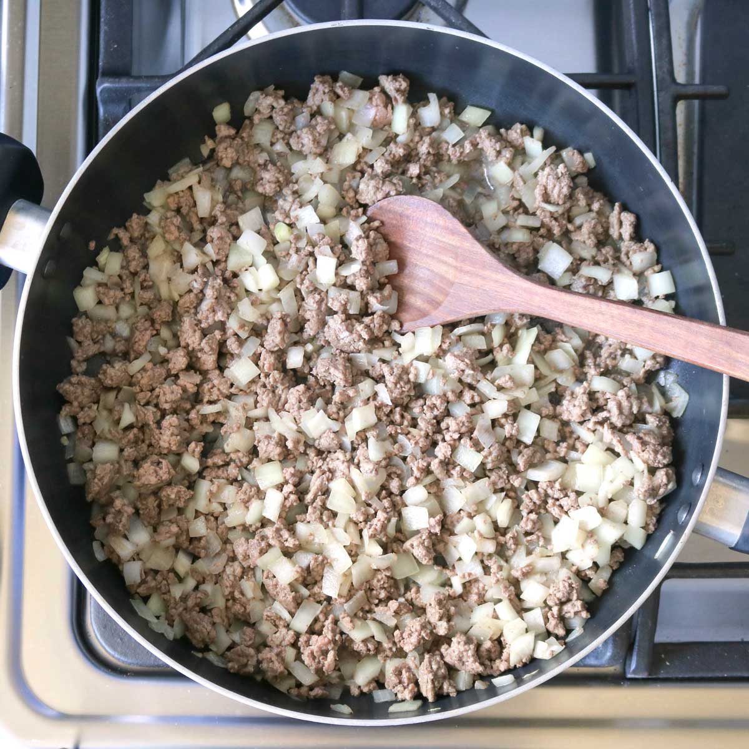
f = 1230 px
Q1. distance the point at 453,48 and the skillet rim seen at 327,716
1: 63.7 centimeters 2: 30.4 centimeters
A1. 2

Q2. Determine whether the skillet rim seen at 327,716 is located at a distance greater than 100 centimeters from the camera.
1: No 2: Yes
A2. 1

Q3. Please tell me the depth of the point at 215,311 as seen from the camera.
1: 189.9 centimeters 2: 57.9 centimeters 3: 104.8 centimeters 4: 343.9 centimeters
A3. 2

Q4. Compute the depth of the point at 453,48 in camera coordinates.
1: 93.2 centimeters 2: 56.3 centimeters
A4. 2

